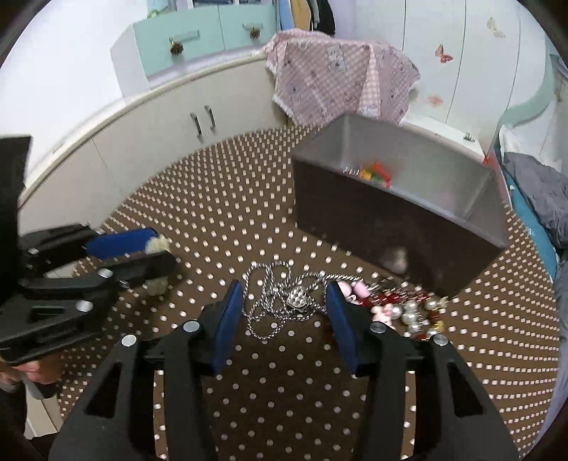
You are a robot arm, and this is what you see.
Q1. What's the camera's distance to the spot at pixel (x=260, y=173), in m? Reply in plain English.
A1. About 0.227 m from the camera.

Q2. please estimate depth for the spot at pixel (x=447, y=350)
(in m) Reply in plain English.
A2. Somewhere near 0.053 m.

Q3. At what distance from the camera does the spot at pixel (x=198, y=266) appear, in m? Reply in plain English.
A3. Maybe 0.160 m.

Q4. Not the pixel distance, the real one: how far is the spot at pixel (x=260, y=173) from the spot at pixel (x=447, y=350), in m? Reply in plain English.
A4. Just about 0.219 m.

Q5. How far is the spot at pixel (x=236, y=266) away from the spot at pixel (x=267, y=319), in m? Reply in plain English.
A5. It comes to 0.047 m.

